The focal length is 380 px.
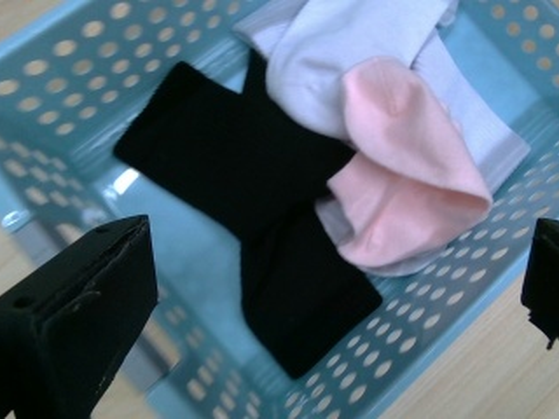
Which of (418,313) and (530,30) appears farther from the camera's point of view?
(530,30)

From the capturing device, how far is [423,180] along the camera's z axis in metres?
0.183

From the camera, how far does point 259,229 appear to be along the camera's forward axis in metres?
0.222

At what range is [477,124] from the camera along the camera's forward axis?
0.241m

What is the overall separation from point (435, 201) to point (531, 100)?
129 millimetres

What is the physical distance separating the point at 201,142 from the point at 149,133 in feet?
0.104

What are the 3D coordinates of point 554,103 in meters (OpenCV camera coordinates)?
(0.188, -0.072, 0.246)

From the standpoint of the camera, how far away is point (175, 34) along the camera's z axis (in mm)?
216

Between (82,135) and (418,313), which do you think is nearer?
(418,313)

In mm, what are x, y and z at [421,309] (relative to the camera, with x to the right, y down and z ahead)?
(70, 49, 181)

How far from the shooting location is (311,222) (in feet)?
0.751

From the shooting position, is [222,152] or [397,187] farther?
[222,152]

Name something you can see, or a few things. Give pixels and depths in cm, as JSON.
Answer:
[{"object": "black sock", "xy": [261, 187], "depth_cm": 22.5}]

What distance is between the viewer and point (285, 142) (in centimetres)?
22.6

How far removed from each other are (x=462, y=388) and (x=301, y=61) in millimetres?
223

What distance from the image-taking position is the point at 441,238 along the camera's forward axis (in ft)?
0.669

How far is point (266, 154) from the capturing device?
0.227 metres

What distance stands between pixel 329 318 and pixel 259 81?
150mm
